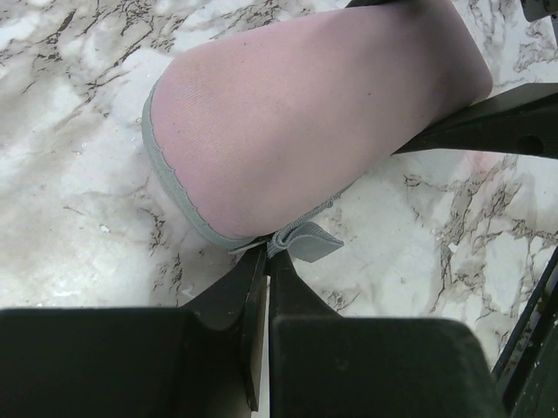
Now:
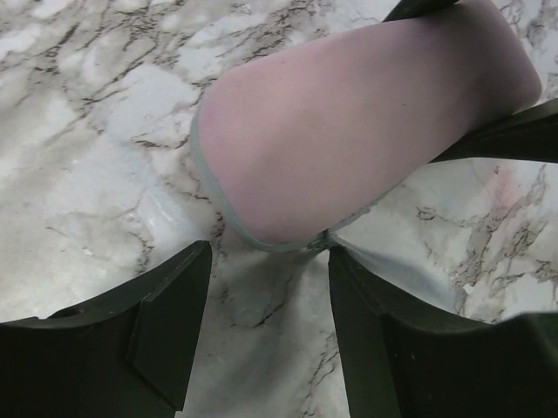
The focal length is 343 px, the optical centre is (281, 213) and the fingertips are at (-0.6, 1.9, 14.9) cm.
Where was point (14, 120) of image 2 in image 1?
[23, 107]
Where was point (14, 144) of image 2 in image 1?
[25, 129]
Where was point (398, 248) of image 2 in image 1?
[388, 213]
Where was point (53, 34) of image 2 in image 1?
[52, 21]
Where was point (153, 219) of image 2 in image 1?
[162, 195]
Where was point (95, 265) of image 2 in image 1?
[112, 240]
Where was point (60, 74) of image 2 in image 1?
[63, 60]
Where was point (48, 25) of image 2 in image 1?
[46, 12]
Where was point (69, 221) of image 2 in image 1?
[84, 200]
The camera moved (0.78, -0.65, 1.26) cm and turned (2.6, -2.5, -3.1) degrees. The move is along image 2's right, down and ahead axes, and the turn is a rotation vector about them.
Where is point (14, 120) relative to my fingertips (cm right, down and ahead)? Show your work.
Match in image 1: (23, 107)
Lens distortion: small
With the camera's turn undone = (23, 107) rotated by (-2.6, 2.5, 3.1) degrees = (54, 114)
Parallax in x = 54 - 14 = 40 px
Pixels from centre = 54 - 281 = -227 px
Depth = (focal length * move right - pixels from centre * move ahead) / parallax = (343 * 0.78 - (-227) * 1.26) / 40 = (267.54 - (-286.02)) / 40 = 553.56 / 40 = 13.8 cm
Right of the camera: about -10.9 cm
Down from the camera: about -3.8 cm
Offset = (right, down, depth) - fingertips = (-10.9, -3.8, 13.8) - (-0.6, 1.9, 14.9) = (-10.3, -5.7, -1.1) cm
Between the fingers? no
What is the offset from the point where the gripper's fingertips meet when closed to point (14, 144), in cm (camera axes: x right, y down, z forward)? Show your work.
Match in image 1: (25, 129)
Lens distortion: small
With the camera's turn undone = (25, 129) rotated by (-2.6, 2.5, 3.1) degrees = (54, 135)
Parallax in x = 54 - 14 = 40 px
Pixels from centre = 54 - 281 = -227 px
Depth = (focal length * move right - pixels from centre * move ahead) / parallax = (343 * 0.78 - (-227) * 1.26) / 40 = (267.54 - (-286.02)) / 40 = 553.56 / 40 = 13.8 cm
Right of the camera: about -10.9 cm
Down from the camera: about -2.8 cm
Offset = (right, down, depth) - fingertips = (-10.9, -2.8, 13.8) - (-0.6, 1.9, 14.9) = (-10.3, -4.7, -1.1) cm
Between the fingers? no
